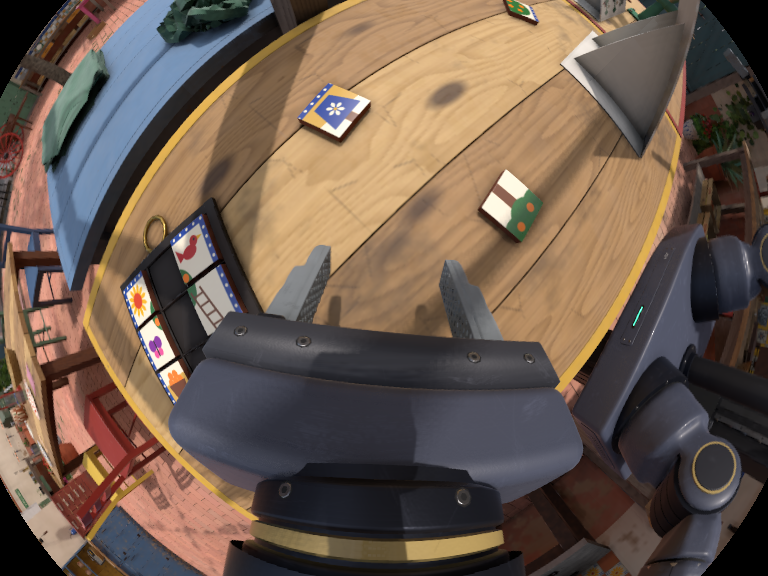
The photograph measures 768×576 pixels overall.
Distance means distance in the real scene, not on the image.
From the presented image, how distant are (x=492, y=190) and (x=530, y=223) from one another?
0.172 ft

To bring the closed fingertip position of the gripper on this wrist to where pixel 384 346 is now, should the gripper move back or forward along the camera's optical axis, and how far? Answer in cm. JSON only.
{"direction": "back", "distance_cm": 9.0}

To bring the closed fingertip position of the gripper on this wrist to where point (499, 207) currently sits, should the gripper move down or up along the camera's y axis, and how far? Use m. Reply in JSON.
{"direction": "up", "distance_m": 0.064}

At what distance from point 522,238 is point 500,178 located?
0.064 metres

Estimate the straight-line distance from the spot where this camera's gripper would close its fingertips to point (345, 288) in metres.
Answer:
0.087

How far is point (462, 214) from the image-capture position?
0.780ft

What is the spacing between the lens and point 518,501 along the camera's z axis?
3.963 ft

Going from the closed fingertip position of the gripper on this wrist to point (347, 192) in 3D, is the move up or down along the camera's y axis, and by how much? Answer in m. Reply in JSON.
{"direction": "up", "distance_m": 0.077}

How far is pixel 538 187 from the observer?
0.237m

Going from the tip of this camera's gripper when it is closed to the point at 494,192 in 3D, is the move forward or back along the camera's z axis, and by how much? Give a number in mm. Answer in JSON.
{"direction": "forward", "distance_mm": 62}

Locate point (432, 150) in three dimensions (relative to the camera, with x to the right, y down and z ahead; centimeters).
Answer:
(4.9, -13.9, 23.2)

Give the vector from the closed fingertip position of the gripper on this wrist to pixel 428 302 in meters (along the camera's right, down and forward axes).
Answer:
(0.041, 0.028, 0.080)

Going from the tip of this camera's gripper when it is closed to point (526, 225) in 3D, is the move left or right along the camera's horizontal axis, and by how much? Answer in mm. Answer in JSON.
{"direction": "right", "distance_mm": 142}

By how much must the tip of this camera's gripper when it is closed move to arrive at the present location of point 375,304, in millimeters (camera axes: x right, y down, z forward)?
(-10, 30, 79)

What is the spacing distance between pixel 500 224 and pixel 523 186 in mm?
52

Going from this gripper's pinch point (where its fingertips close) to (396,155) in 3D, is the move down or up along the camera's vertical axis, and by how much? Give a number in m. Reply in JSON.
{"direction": "up", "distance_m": 0.116}

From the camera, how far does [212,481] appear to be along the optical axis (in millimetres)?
256

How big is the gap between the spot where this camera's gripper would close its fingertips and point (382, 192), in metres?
0.104

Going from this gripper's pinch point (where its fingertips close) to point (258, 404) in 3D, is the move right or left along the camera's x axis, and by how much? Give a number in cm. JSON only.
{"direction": "left", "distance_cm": 3.1}

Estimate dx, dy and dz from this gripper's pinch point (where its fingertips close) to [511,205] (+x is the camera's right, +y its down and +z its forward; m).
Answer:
(0.125, -0.068, 0.063)
